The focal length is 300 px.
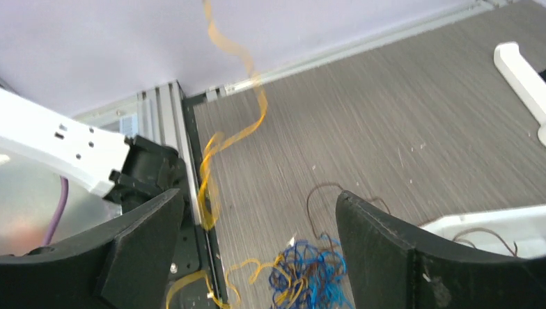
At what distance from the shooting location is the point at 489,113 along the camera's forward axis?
47.4 cm

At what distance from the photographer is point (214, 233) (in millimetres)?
431

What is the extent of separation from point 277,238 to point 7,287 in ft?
1.240

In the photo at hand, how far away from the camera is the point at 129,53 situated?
1.852 ft

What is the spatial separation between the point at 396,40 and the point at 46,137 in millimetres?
605

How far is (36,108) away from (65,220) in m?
0.272

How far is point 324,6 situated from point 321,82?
16.8cm

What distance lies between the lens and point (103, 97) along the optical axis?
0.620 m

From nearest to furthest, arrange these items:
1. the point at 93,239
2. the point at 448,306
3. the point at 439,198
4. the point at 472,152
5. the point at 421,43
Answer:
the point at 448,306
the point at 93,239
the point at 439,198
the point at 472,152
the point at 421,43

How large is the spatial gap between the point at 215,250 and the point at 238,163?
143mm

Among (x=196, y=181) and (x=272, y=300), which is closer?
(x=272, y=300)

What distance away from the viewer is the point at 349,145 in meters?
0.480

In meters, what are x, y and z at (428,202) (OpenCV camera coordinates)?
(0.208, 0.065, 0.407)

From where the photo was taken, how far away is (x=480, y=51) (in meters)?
0.553

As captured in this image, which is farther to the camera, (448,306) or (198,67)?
(198,67)

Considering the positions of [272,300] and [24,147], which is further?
[272,300]

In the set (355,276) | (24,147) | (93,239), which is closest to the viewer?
(93,239)

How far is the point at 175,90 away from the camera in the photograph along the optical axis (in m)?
0.626

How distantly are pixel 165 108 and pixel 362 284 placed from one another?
0.563 m

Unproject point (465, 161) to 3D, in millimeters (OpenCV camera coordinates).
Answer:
(274, 10, 434)

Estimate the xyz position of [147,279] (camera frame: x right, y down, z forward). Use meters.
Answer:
(-0.044, 0.044, 0.103)

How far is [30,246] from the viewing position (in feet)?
1.526

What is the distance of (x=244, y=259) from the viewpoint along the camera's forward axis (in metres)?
0.402
